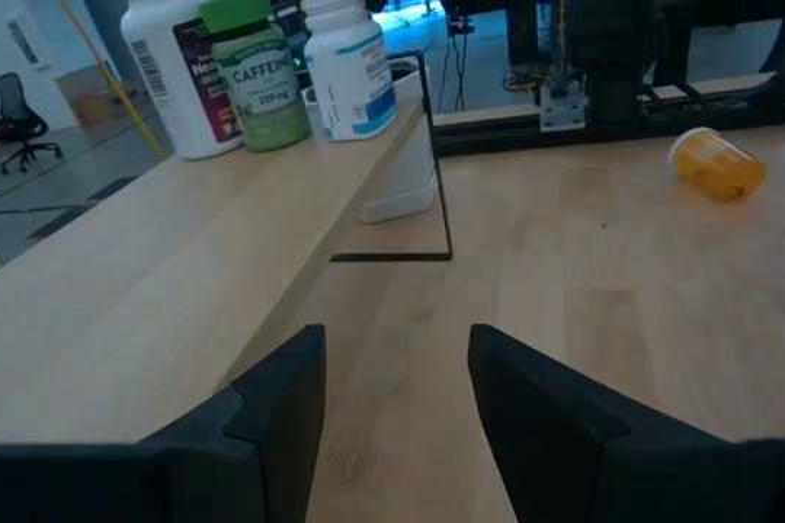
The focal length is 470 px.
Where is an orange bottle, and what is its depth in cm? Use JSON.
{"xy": [711, 164], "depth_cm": 40.6}
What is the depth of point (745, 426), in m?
0.237
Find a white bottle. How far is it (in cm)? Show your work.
Pixel: (163, 23)
Endpoints: (146, 84), (215, 66)
Apparent span = sqrt((215 - 146)**2 + (84 - 66)**2) = 71 px
Actual span ~ 4.8 cm
Distance = focal length * actual span / apparent span = 470 * 4.8 / 71 = 31.8 cm
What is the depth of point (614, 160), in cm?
50.2
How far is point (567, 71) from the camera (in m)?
0.558
